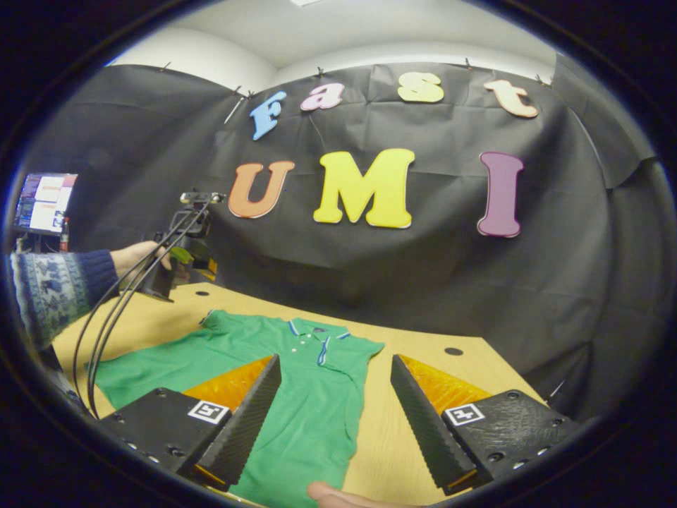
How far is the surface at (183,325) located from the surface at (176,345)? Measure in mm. 115 millimeters
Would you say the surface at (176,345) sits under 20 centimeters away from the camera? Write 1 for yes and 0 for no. 0
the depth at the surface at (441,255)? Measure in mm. 645 millimeters
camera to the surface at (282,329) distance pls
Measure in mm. 549 millimeters
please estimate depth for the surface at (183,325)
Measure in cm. 44.9 centimeters
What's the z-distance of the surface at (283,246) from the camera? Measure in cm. 83.7 centimeters
